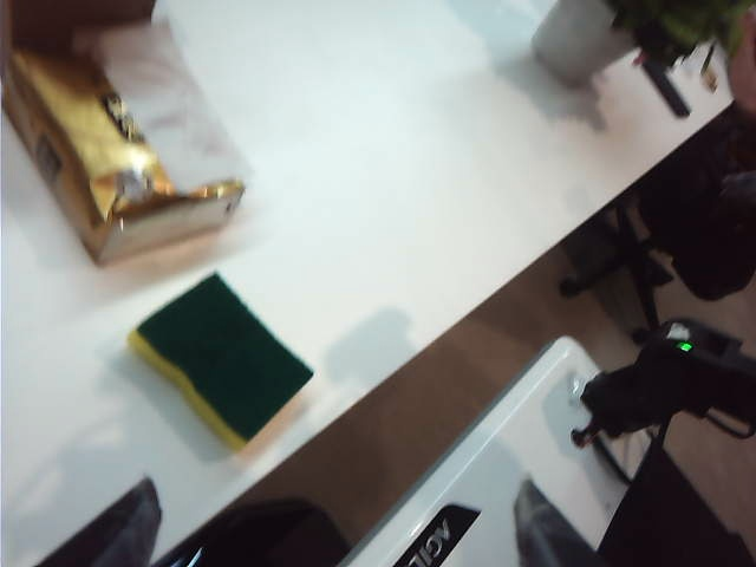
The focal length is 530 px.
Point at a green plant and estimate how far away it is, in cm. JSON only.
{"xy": [667, 28], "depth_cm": 72.7}
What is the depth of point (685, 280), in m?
1.928
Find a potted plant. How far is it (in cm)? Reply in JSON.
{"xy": [584, 36], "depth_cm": 82.1}
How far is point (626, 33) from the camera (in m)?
0.788
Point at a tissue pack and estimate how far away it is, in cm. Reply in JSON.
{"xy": [113, 189], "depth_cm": 32.9}
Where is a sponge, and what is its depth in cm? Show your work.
Pixel: (203, 341)
Endpoints: (168, 304), (275, 413)
Span in the image = √((275 - 168)² + (413 - 304)²) = 153 px
Actual span ≈ 9.8 cm
Distance = focal length × actual span / span in the image = 530 × 9.8 / 153 = 33.9 cm
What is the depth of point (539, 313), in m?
1.926
